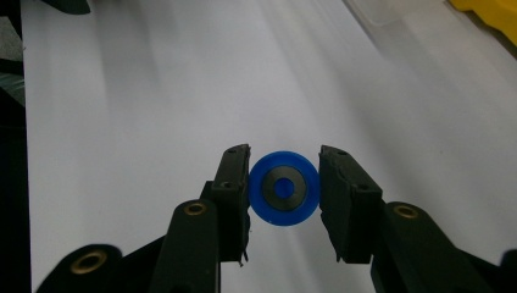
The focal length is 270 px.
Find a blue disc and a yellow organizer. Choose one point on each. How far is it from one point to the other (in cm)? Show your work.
Blue disc: at (284, 178), depth ≈ 8.6 cm
Yellow organizer: at (498, 20), depth ≈ 17.7 cm
Offset in the image plane ≈ 17.9 cm
Depth offset = 17.7 - 8.6 = 9.1 cm
Distance = √(offset in the image plane² + depth offset²) = √(17.9² + 9.1²) = 20.1 cm
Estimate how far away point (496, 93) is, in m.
0.18
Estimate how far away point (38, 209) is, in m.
0.17
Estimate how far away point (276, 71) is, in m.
0.20
